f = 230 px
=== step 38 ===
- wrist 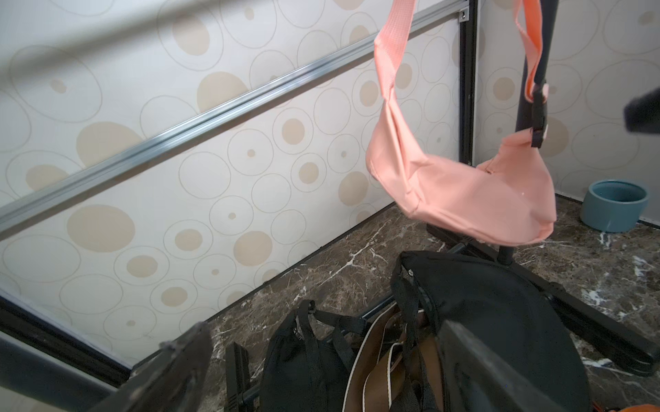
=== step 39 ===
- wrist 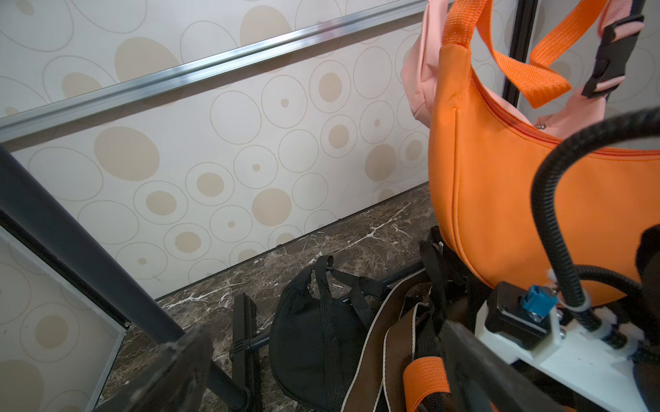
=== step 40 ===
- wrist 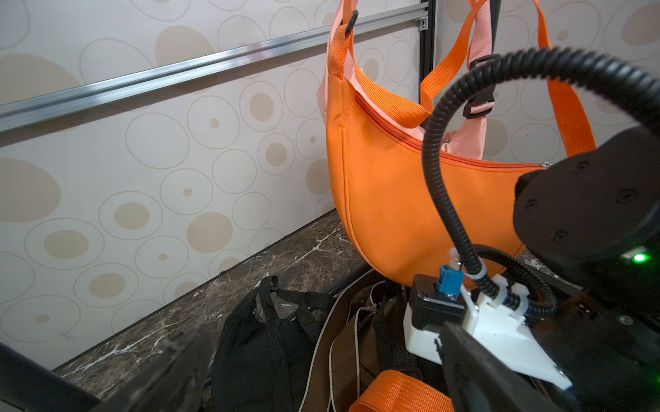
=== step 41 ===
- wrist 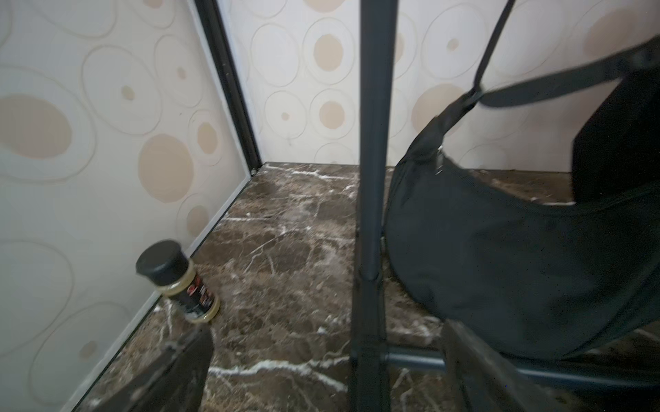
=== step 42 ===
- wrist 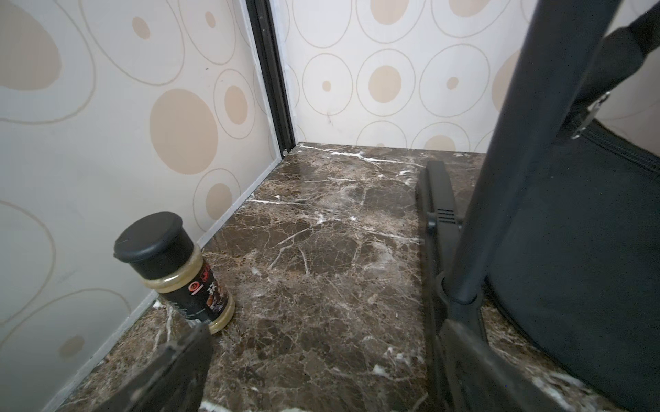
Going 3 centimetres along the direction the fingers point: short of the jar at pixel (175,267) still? yep
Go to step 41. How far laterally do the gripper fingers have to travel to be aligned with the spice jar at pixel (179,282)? left by 15.3 centimetres
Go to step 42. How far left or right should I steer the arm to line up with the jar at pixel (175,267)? left by 10.5 centimetres
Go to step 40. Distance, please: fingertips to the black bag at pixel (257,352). 34.2 centimetres
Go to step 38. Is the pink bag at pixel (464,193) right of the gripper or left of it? right
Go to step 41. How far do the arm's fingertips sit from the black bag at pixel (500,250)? 26.2 centimetres
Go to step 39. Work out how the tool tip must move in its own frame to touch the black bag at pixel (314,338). left by 2.0 centimetres, down by 25.7 centimetres, forward by 17.7 centimetres
